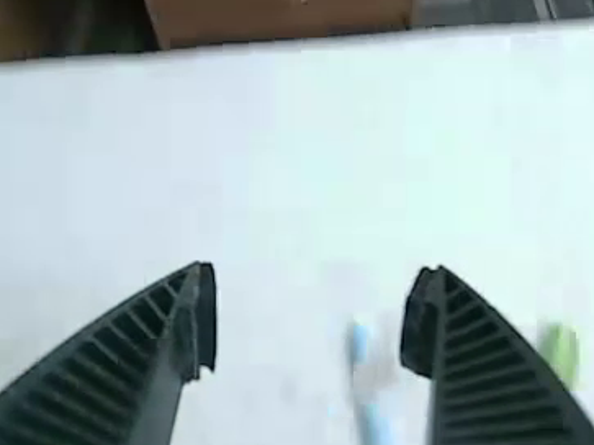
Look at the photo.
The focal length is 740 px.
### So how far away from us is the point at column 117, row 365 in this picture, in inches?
4.1 in.

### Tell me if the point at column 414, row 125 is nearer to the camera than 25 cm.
No.

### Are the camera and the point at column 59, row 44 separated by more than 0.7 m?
Yes.

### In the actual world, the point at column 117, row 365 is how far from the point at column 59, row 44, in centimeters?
151.4 cm.

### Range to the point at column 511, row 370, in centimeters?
10.5 cm.

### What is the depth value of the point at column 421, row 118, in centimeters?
49.1 cm.

